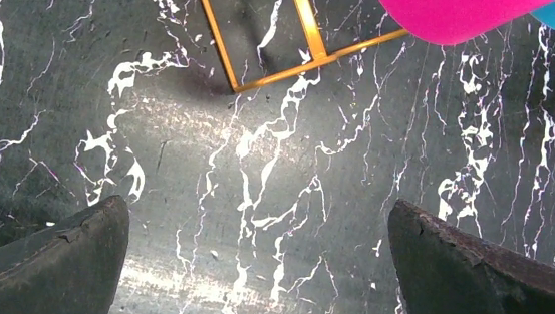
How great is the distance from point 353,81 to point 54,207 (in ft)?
0.87

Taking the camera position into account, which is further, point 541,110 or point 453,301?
point 541,110

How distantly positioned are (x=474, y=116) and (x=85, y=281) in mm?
433

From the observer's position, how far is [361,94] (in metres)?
0.40

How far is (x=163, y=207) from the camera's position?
32.5 centimetres

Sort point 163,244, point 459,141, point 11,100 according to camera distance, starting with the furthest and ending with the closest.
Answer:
1. point 459,141
2. point 163,244
3. point 11,100

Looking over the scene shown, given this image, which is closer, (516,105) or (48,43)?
(48,43)

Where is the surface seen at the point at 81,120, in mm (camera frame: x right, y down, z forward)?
(-139, -26, 302)

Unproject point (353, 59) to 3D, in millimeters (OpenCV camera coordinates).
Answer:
(69, -88, 395)

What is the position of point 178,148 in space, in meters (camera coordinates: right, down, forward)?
(-0.076, -0.006, 0.330)

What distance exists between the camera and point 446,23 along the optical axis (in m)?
0.18

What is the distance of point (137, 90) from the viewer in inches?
12.52

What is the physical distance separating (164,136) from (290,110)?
10.8 centimetres

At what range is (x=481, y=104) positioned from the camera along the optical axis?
1.509 feet

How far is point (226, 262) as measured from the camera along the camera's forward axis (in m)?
0.34

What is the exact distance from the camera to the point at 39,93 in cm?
29.1

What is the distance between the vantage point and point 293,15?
14.58 inches

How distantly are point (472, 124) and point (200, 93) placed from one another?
288 millimetres

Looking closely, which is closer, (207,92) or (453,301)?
(453,301)

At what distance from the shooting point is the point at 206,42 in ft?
1.11

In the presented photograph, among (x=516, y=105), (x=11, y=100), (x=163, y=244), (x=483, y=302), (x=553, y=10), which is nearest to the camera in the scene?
(x=483, y=302)

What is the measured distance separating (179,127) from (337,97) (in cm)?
14.4

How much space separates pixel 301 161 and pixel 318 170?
0.02 metres
